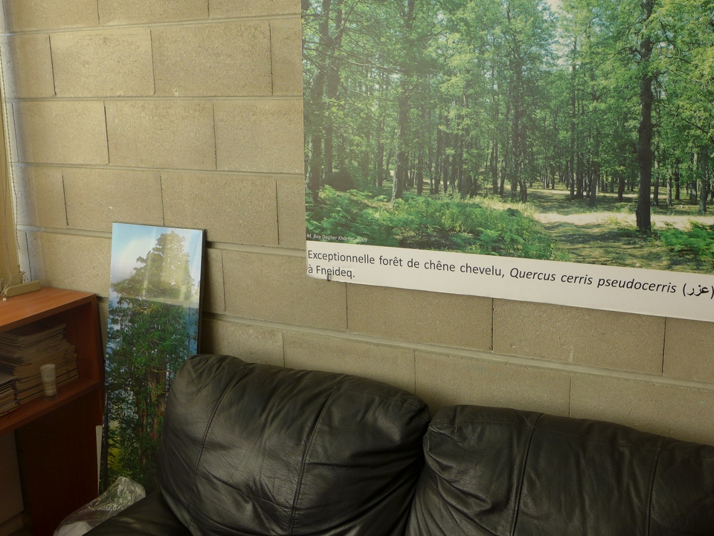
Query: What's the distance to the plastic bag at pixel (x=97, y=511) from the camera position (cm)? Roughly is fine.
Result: Around 181 cm.
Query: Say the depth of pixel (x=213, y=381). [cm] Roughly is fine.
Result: Around 161 cm.
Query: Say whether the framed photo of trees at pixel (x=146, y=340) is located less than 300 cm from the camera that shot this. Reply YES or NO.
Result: YES.
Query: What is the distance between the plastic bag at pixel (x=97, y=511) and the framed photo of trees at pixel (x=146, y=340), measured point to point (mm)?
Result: Around 443 mm.
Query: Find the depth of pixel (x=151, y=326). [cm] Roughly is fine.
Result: Around 186 cm.
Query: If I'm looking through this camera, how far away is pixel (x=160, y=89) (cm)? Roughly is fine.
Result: Around 178 cm.
